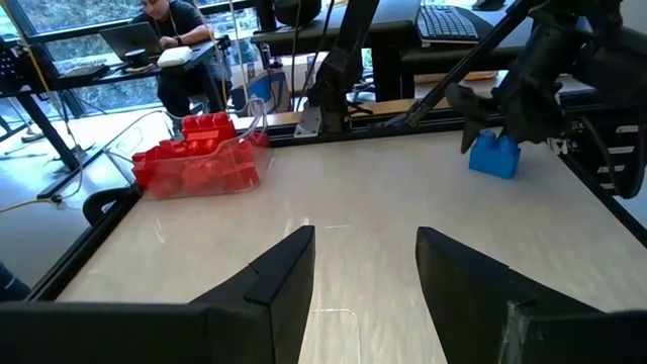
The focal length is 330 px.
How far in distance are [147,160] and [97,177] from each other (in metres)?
2.476

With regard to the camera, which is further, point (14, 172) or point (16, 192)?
point (14, 172)

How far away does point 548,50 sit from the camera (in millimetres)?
398

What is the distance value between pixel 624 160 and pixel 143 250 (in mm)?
870

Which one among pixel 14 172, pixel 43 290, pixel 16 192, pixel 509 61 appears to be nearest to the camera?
pixel 43 290

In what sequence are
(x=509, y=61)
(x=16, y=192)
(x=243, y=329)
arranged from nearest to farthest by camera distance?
(x=243, y=329) < (x=509, y=61) < (x=16, y=192)

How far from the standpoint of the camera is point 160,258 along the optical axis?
0.463 meters

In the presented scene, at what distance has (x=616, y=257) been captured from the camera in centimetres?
35.9

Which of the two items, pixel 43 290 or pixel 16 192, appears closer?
pixel 43 290

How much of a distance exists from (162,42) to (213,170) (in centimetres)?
183.8

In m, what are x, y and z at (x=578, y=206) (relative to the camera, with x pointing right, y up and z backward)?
(0.333, -0.028, -0.427)

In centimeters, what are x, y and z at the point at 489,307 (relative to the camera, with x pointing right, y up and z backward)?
(3.2, -2.4, -6.3)

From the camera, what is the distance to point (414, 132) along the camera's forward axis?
0.638m

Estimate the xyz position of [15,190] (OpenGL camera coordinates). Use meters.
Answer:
(-2.451, -0.042, -2.556)

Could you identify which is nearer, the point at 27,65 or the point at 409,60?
the point at 409,60

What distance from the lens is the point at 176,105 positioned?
97.27 inches

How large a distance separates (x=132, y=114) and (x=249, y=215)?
351.7 cm

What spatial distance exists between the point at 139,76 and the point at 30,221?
4.361 feet

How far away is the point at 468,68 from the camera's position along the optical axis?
1.841ft

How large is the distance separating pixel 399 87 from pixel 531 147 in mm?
459

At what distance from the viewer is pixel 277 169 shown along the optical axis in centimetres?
60.8

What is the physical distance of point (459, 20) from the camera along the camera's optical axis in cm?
90.3

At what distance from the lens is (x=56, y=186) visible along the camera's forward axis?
8.036 ft
